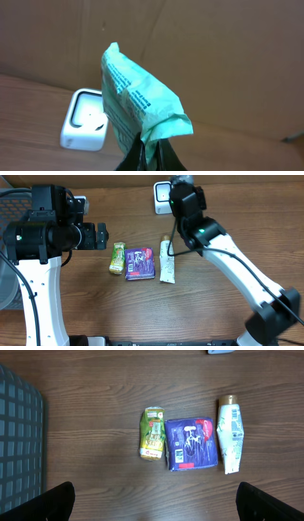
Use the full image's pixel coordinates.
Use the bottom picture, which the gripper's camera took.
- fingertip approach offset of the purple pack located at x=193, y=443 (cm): 26.1
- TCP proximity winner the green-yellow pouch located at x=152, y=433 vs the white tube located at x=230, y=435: green-yellow pouch
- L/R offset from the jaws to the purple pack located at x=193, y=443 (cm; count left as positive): -9.9
